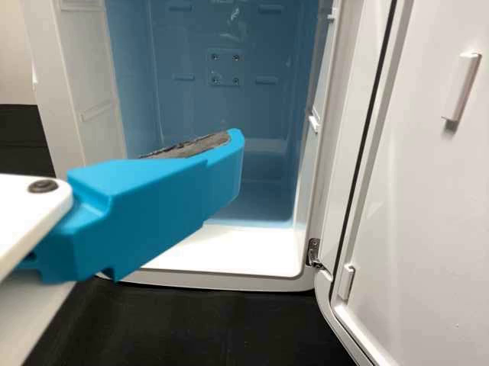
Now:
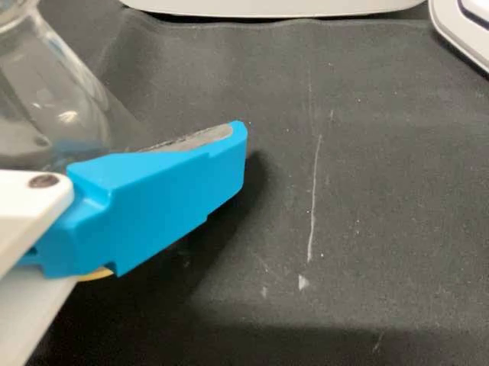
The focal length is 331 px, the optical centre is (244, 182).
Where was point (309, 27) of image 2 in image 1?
[233, 301]
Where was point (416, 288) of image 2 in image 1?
out of view
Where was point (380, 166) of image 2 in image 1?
out of view
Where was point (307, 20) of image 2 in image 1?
[232, 292]
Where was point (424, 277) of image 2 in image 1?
out of view
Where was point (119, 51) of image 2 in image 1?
[77, 329]
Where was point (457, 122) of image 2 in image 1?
out of view
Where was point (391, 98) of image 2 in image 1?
out of view
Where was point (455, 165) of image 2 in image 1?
out of view
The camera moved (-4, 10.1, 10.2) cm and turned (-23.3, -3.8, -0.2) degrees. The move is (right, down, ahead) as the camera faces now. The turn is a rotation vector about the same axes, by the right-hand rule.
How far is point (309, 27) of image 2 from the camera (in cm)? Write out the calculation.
Match in image 1: (233, 301)
Lens distortion: small
With the camera's turn undone = (233, 301) rotated by (23.3, 3.8, 0.2) degrees = (255, 162)
Parallax in y = 162 − 27 = 135 px
Pixels from centre = 162 − 182 = -20 px
Depth = (focal length × move down − pixels from centre × move ahead) / parallax = (331 × 10.1 − (-20) × 10.2) / 135 = (3343.1 − (-204)) / 135 = 3547.1 / 135 = 26.3 cm
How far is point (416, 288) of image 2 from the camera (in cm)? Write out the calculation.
Match in image 1: out of view, so can't triangulate
Depth ≈ 12.9 cm
